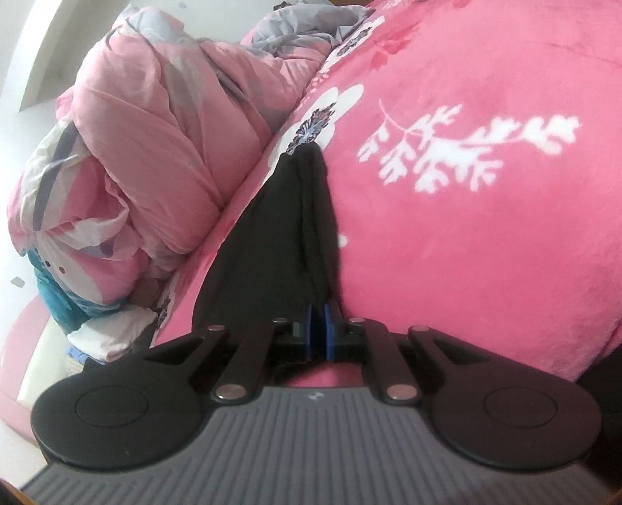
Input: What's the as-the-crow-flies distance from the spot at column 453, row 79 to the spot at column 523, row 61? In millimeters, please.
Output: 65 mm
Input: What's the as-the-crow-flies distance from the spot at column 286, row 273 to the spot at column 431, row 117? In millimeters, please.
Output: 150 mm
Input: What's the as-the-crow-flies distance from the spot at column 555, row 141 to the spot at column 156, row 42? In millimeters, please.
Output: 611 mm
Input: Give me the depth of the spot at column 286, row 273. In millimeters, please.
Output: 192 mm
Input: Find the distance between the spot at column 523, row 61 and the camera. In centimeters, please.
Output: 12.9 cm
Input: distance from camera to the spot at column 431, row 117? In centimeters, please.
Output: 18.2 cm
